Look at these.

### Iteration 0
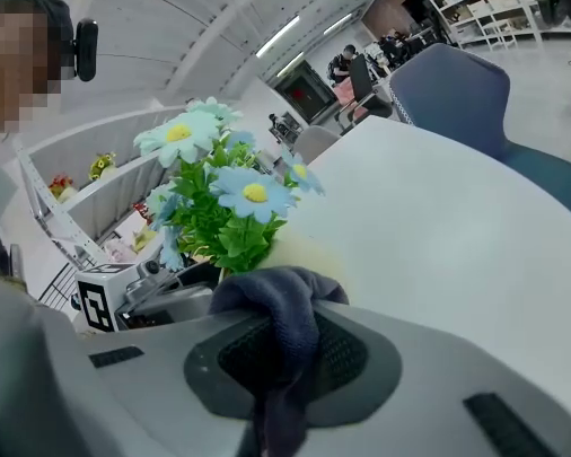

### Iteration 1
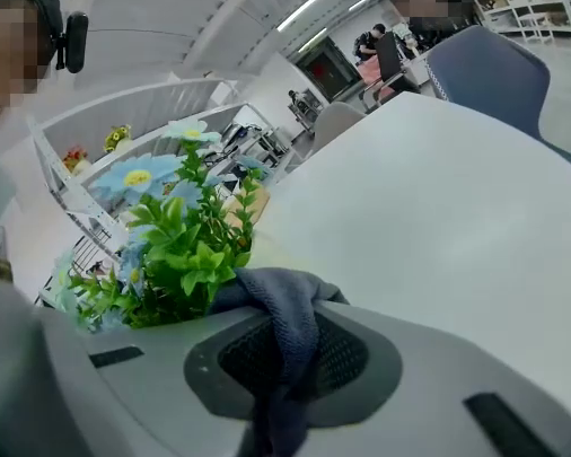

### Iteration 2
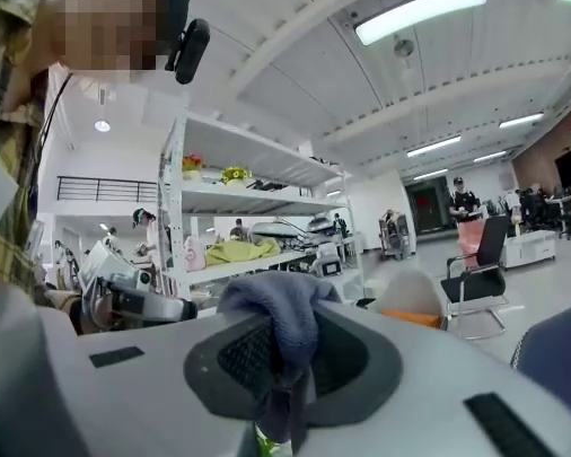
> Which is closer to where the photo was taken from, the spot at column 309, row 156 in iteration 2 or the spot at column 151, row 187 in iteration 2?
The spot at column 309, row 156 in iteration 2 sits closer.
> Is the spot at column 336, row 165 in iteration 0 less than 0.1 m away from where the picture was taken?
no
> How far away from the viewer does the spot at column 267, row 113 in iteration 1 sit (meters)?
It's 4.910 m away.
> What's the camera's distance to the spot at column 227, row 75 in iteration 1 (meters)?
I'd say 3.083 m.
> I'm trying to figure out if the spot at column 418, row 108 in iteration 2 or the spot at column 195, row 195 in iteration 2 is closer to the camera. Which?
The closer one is the spot at column 195, row 195 in iteration 2.
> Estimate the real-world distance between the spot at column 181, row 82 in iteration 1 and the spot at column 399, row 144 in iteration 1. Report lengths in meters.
That's roughly 1.801 m.
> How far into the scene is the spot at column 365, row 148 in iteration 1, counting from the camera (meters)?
It's roughly 0.278 m from the lens.
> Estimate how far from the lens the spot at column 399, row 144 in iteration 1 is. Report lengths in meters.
Close to 0.208 m.
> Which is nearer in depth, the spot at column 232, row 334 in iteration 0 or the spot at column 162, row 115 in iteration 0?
The spot at column 232, row 334 in iteration 0, by the look of it.
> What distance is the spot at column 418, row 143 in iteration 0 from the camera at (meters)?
0.182 m.
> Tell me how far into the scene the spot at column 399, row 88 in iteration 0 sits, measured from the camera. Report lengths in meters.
I'd estimate 0.286 m.
